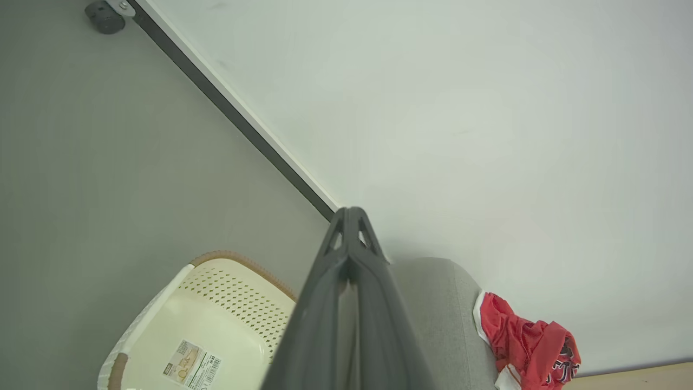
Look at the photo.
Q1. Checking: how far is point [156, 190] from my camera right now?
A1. 47.0 cm

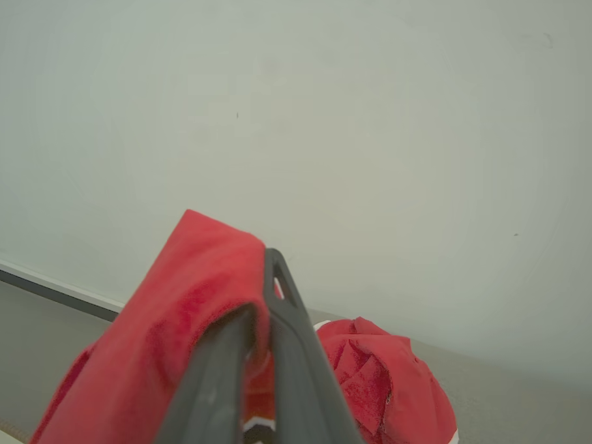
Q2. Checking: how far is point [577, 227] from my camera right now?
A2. 55.7 cm

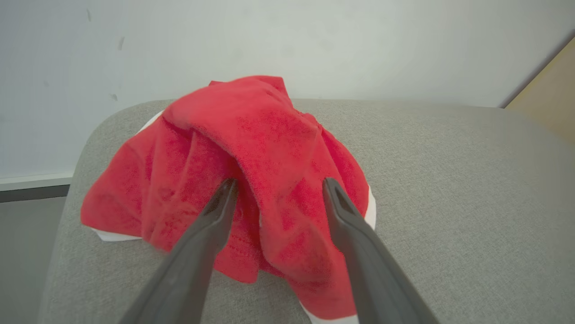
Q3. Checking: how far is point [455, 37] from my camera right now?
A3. 42.8 cm

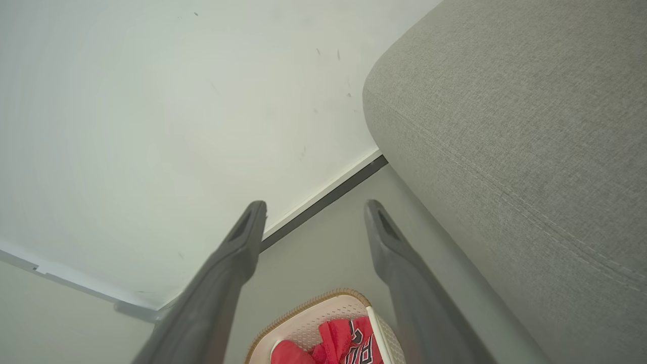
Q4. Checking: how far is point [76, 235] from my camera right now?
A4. 72.0 cm

